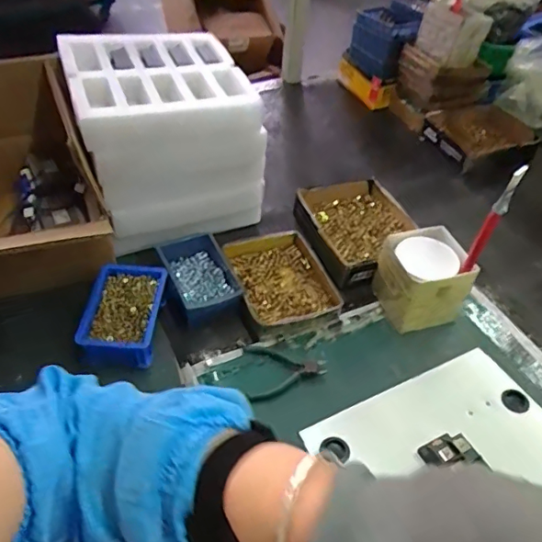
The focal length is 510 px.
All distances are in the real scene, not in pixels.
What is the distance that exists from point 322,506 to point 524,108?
4.000ft

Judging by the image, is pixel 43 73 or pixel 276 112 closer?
pixel 43 73

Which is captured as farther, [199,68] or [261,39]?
[261,39]

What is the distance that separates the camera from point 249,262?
83.5cm

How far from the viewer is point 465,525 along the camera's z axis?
211 mm

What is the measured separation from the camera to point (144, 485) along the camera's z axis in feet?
0.939

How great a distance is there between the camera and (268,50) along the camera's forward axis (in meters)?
2.086

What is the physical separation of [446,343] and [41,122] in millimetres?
703

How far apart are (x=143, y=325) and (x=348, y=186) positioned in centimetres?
46.9

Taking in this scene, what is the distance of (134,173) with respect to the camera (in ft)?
2.394

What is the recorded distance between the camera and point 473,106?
48.59 inches

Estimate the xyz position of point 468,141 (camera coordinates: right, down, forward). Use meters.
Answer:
(0.453, -0.298, 1.171)

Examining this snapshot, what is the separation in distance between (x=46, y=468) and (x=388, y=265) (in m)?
0.585

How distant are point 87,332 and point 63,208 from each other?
19.4 cm

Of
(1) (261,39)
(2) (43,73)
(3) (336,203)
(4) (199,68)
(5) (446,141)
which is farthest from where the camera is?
(1) (261,39)

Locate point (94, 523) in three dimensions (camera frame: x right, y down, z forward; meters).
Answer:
(-0.105, 0.149, 0.303)

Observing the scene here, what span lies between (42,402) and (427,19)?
115.3 centimetres

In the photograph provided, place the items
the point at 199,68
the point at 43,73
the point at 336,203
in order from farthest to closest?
1. the point at 336,203
2. the point at 199,68
3. the point at 43,73

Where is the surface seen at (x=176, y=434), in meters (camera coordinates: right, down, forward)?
(-0.054, 0.093, 0.292)

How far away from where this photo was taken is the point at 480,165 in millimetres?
1055

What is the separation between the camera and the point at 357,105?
130.9 centimetres

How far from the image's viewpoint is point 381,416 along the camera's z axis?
555 millimetres

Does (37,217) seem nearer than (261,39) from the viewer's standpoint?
Yes
